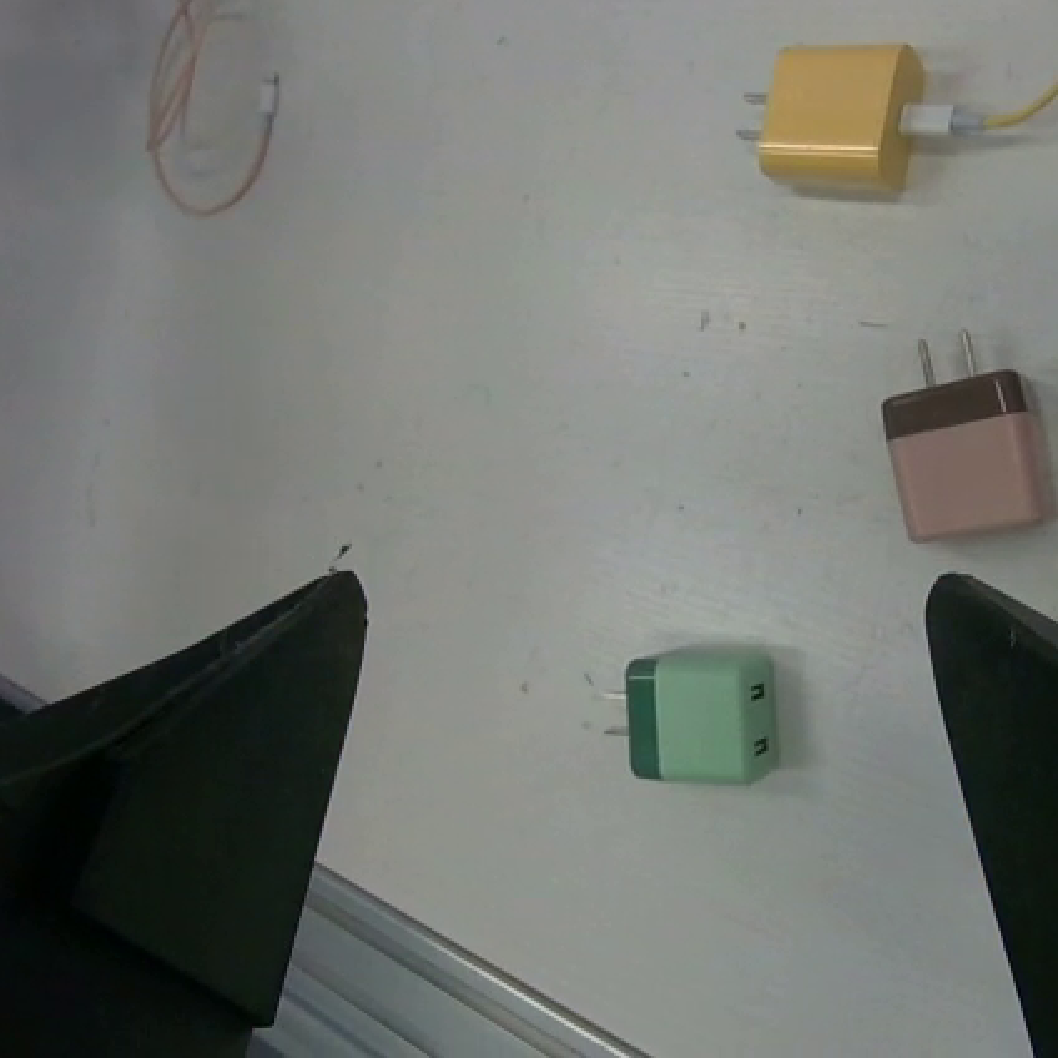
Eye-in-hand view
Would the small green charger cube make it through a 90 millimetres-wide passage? Yes.
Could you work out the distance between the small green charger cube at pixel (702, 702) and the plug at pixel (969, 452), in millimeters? 117 millimetres.
